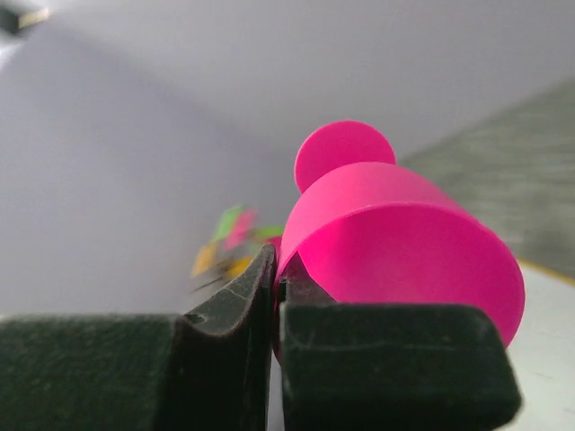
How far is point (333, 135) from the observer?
0.258m

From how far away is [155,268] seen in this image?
0.796 metres

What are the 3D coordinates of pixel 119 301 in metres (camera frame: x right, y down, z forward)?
(-0.365, 0.185, 0.735)

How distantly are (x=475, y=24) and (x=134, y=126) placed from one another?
29.37 inches

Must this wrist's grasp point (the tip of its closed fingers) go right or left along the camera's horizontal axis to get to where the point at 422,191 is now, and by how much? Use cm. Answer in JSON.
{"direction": "right", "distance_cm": 4.6}

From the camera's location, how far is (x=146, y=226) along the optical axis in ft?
2.656

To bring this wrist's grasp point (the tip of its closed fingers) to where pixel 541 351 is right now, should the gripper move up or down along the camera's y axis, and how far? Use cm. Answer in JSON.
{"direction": "down", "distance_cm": 14.0}

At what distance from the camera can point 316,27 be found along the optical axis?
0.615 metres

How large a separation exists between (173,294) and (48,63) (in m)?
0.588

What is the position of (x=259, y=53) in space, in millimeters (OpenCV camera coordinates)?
(-69, -313, 689)

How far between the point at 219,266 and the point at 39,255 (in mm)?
344

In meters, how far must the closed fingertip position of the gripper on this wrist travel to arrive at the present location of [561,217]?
0.505

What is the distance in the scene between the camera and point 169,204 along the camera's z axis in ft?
2.804

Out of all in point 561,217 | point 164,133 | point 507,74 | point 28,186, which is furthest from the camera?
point 164,133

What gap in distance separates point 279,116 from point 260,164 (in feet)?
0.743

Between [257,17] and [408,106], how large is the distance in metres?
0.348

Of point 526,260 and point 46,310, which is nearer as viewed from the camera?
point 526,260

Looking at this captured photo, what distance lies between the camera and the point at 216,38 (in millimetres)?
675

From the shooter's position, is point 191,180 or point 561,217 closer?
point 561,217

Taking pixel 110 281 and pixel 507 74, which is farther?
pixel 110 281

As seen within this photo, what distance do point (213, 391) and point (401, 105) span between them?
781mm

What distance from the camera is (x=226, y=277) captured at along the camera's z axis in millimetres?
736

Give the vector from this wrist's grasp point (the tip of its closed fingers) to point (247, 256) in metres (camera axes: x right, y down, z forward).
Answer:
(-0.093, 0.072, 0.578)

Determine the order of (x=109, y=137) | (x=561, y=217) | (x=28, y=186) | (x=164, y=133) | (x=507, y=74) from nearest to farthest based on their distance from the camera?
(x=561, y=217) → (x=507, y=74) → (x=28, y=186) → (x=109, y=137) → (x=164, y=133)

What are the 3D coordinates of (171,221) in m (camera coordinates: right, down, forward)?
(-0.295, 0.020, 0.845)

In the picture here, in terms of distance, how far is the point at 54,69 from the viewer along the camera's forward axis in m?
0.785

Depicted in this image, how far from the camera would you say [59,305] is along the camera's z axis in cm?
67.5
